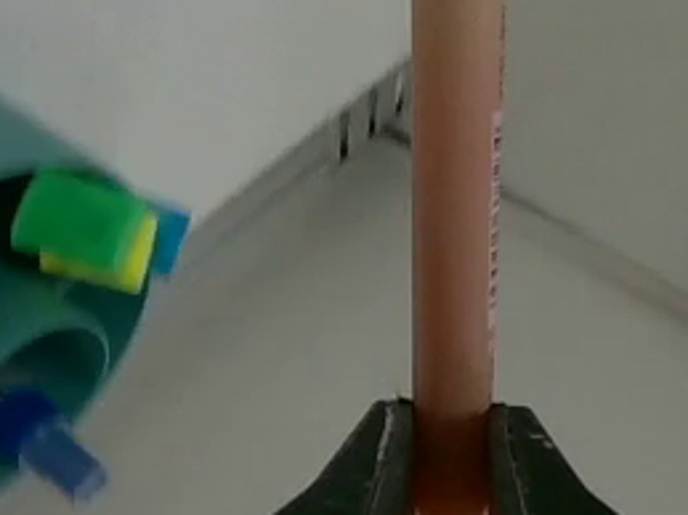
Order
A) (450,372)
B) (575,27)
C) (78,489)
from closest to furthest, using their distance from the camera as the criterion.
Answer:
(450,372) → (78,489) → (575,27)

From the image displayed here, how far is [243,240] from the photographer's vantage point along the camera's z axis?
2.198 ft

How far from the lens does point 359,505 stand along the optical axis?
0.325ft

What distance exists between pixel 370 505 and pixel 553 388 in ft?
1.924

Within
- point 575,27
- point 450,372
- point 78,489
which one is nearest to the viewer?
point 450,372

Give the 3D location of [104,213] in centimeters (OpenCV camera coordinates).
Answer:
(-7.4, -1.4, 33.9)

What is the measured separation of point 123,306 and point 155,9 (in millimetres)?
149

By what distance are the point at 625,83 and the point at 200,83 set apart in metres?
0.249

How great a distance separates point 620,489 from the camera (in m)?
0.621

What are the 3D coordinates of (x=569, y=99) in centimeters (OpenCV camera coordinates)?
(14.1, -9.8, 64.2)

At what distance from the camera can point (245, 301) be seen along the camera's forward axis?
0.718 m

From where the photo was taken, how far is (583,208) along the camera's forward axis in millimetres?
698

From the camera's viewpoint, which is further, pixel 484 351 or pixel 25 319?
pixel 25 319

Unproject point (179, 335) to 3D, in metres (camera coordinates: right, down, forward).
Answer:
(-0.103, 0.050, 0.681)

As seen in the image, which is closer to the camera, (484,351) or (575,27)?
(484,351)

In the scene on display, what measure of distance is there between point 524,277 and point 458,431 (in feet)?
1.958

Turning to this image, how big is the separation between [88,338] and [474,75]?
27.0cm

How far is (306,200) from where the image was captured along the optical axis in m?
0.712

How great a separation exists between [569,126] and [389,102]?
13.5 cm

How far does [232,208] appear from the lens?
0.631 metres

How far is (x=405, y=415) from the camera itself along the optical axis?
132 millimetres

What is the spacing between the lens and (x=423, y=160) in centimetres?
12.5
